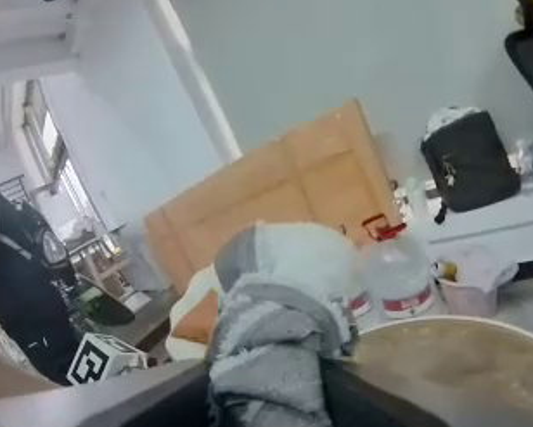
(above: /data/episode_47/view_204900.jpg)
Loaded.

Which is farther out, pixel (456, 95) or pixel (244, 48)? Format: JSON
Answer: {"value": "pixel (244, 48)"}
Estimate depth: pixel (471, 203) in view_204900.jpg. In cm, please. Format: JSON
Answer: {"value_cm": 107}
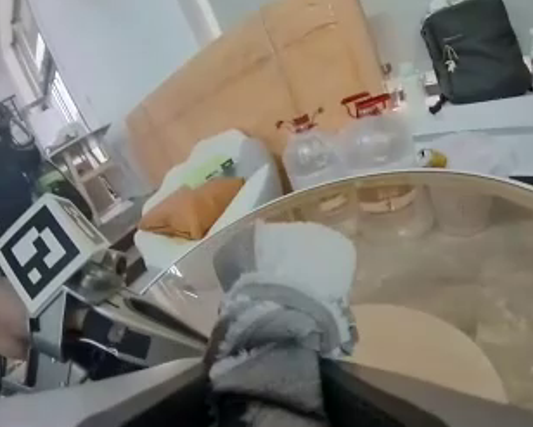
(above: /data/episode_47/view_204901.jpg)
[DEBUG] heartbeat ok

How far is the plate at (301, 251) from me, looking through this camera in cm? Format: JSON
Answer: {"value_cm": 12}
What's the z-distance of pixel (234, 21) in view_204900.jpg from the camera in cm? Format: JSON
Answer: {"value_cm": 174}
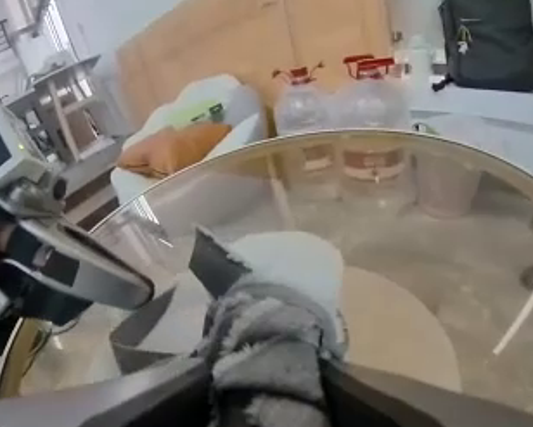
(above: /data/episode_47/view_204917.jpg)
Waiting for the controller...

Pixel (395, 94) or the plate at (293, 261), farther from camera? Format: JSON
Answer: {"value": "pixel (395, 94)"}
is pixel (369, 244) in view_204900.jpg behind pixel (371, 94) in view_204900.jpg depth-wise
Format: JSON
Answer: {"value": false}
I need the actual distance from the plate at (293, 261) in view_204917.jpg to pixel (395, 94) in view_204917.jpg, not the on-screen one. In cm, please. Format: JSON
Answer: {"value_cm": 91}
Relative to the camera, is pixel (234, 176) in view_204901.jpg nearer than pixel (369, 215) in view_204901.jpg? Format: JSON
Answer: {"value": false}
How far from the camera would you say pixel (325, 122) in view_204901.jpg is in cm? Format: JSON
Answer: {"value_cm": 105}
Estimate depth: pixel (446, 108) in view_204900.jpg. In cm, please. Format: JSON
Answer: {"value_cm": 121}
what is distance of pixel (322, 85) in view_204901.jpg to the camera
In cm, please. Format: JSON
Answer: {"value_cm": 115}
